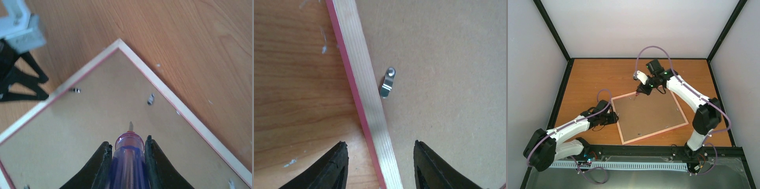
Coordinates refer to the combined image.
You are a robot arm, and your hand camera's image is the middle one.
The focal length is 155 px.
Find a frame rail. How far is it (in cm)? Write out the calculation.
Pixel: (368, 102)
Edges: (353, 97), (378, 90)
Apparent span = √((378 − 353)² + (97 − 90)²) = 26 px
Physical span ≈ 1.9 cm
Depth = focal length × physical span ÷ apparent span = 155 × 1.9 ÷ 26 = 11.3 cm
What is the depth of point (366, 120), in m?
0.11
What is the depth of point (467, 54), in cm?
15.7
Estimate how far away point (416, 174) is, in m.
0.09
